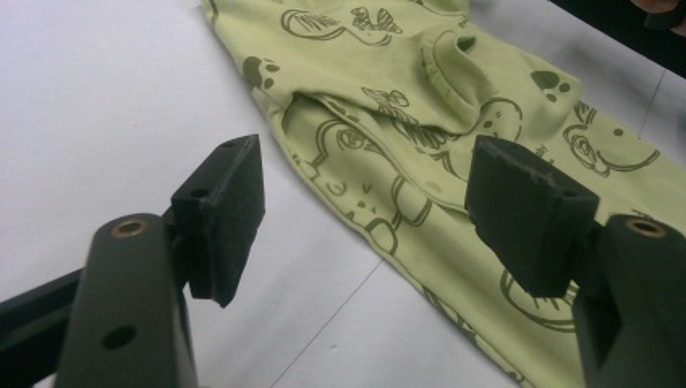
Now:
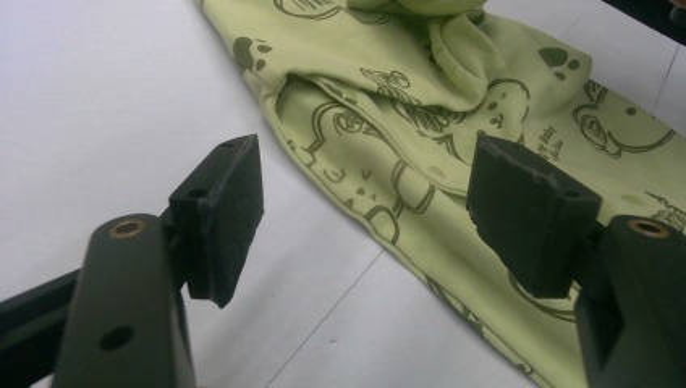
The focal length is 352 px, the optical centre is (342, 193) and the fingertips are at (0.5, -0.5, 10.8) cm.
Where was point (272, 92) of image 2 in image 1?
[279, 109]
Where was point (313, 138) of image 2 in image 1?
[316, 153]
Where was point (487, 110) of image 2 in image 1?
[483, 128]
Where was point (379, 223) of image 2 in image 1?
[378, 235]
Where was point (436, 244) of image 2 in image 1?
[432, 256]
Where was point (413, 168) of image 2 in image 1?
[411, 183]
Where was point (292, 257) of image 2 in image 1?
[295, 266]
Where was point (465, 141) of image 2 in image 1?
[461, 158]
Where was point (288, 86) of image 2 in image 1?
[294, 103]
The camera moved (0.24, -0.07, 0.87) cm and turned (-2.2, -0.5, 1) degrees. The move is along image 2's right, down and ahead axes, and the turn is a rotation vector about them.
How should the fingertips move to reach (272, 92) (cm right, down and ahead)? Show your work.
Match in image 1: (279, 109)
Lens distortion: small
With the camera's turn undone = (279, 109) rotated by (2.2, 0.5, -1) degrees = (280, 96)
Parallax in x = 280 - 272 = 8 px, too small to triangulate
Estimated depth ≈ 17.6 cm
Right of the camera = (x - centre x) · depth / focal length = (272 - 342) · 17.6 / 352 = -3.5 cm
Down from the camera = (y - centre y) · depth / focal length = (92 - 193) · 17.6 / 352 = -5.1 cm
From the fingertips = (right, down, depth) - fingertips = (-3.5, -5.1, 17.6) - (0.5, -0.5, 10.8) = (-4.0, -4.6, 6.8) cm
Between the fingers? no
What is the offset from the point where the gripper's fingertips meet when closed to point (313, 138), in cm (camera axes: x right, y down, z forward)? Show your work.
Match in image 1: (316, 153)
Lens distortion: small
With the camera's turn undone = (316, 153) rotated by (2.2, 0.5, -1) degrees = (318, 140)
Parallax in x = 318 - 313 = 5 px, too small to triangulate
Estimated depth ≈ 17.7 cm
Right of the camera = (x - centre x) · depth / focal length = (313 - 342) · 17.7 / 352 = -1.5 cm
Down from the camera = (y - centre y) · depth / focal length = (138 - 193) · 17.7 / 352 = -2.8 cm
From the fingertips = (right, down, depth) - fingertips = (-1.5, -2.8, 17.7) - (0.5, -0.5, 10.8) = (-2.0, -2.3, 6.9) cm
Between the fingers? no
